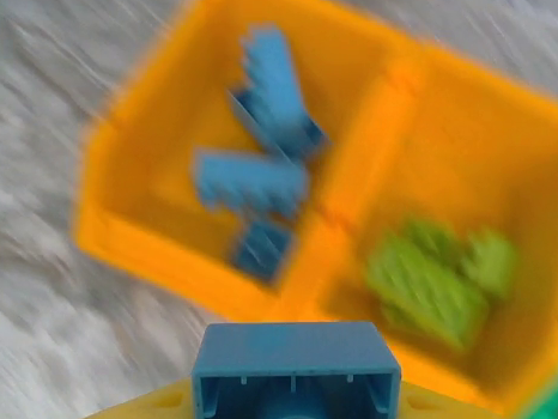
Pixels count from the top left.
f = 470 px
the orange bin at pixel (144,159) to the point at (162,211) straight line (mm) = 37
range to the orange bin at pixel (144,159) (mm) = 269
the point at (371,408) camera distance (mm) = 72
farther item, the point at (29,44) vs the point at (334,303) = point at (29,44)
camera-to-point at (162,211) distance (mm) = 292
